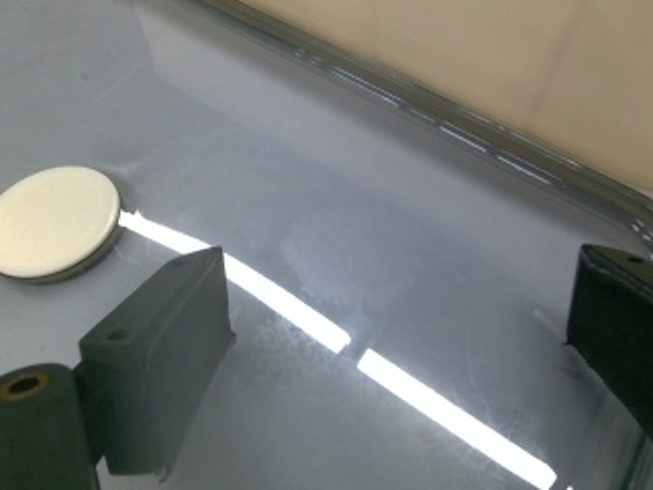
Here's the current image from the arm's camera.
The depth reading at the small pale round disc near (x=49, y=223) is 121 mm.
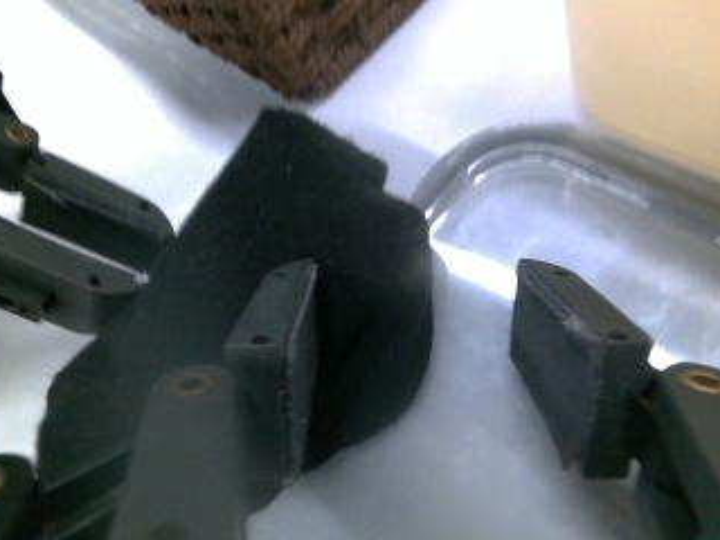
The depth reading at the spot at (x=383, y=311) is 97 mm.
